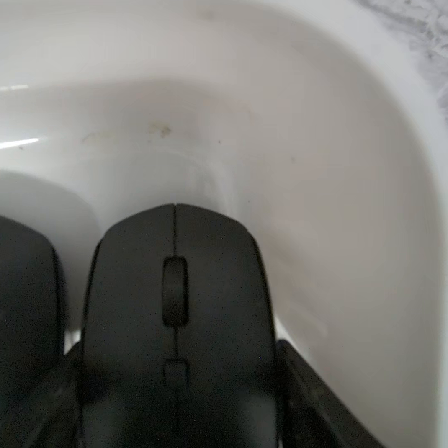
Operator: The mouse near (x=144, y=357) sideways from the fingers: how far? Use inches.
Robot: left 0.5
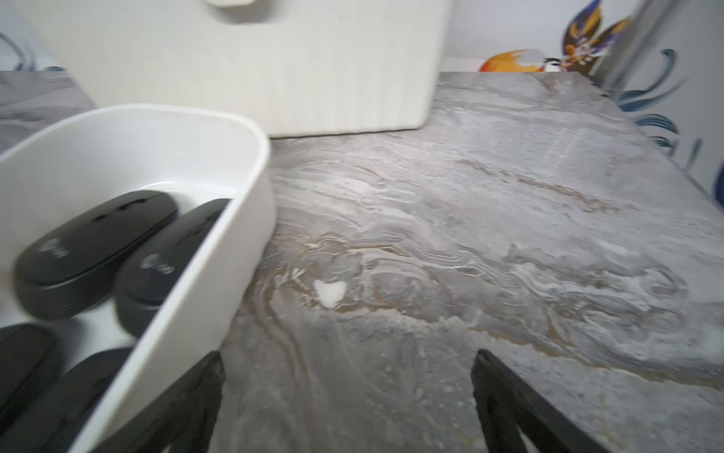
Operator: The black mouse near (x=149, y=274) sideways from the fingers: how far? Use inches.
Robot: left 4.1
